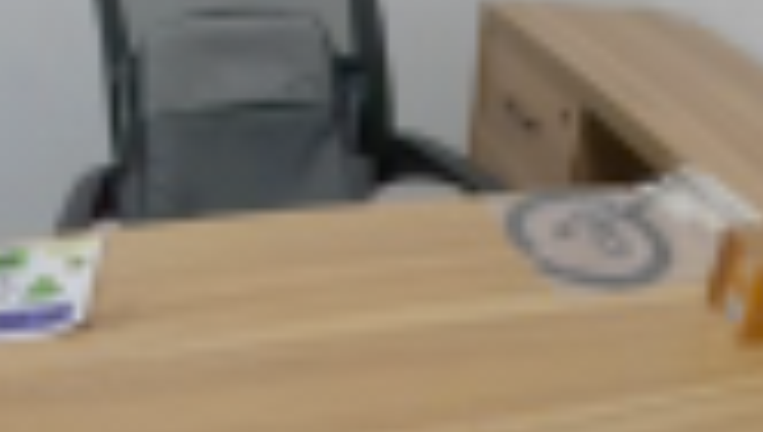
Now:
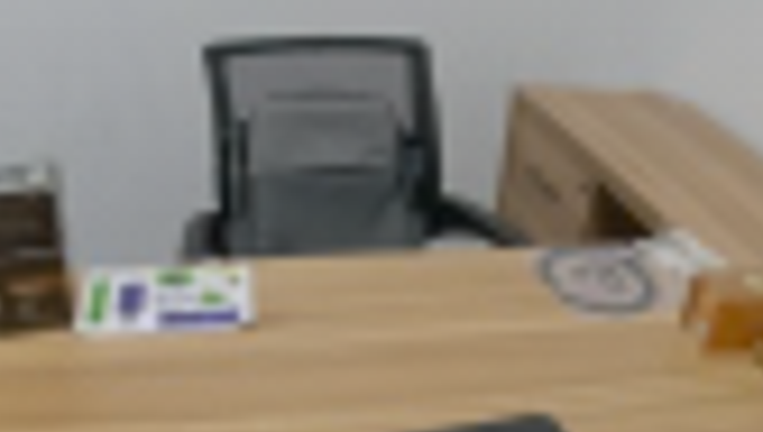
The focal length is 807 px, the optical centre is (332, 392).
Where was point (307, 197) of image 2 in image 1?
[219, 142]
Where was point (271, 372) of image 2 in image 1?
[98, 400]
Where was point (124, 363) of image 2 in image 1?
out of view
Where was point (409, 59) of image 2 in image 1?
out of view
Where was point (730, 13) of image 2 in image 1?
out of view
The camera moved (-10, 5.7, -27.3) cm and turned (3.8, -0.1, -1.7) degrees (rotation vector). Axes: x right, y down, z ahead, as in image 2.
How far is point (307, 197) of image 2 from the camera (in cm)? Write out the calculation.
Match in image 1: (219, 142)
Lens distortion: too large to triangulate
Estimated depth ≈ 132.9 cm
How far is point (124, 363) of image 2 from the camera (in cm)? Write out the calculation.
Match in image 1: out of view, so can't triangulate
Estimated depth ≈ 81.5 cm
